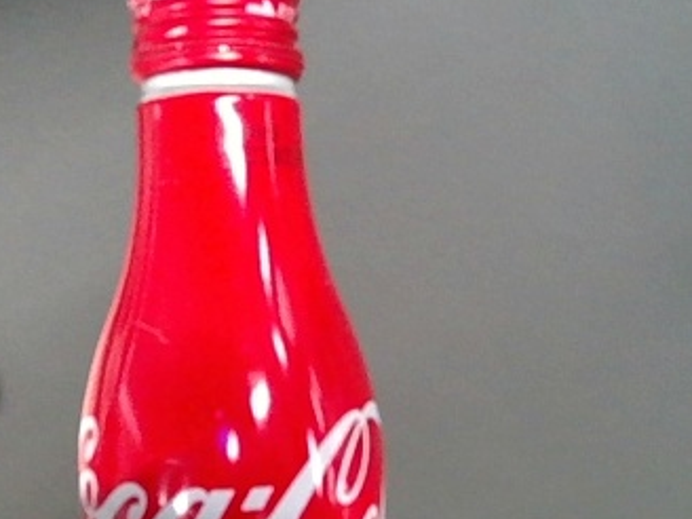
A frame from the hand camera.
Point (x=39, y=216) nearer to the lens than point (x=279, y=7)?
A. No
B. Yes
A
Less than 300 millimeters from the camera: is that where point (x=186, y=190) is?
A. Yes
B. No
A
depth from camera for point (x=55, y=5)
A. 901 millimeters
B. 467 millimeters
C. 241 millimeters
B
Quick one: depth of point (x=58, y=281)?
A. 731 millimeters
B. 237 millimeters
C. 345 millimeters
D. 502 millimeters
D
Find the depth of point (x=631, y=79).
A. 1037 millimeters
B. 514 millimeters
B
Report the depth value at point (x=399, y=55).
A. 251 millimeters
B. 495 millimeters
B
What distance separates point (x=399, y=55) from point (x=631, y=79)?
A. 72 millimeters
B. 143 millimeters
B
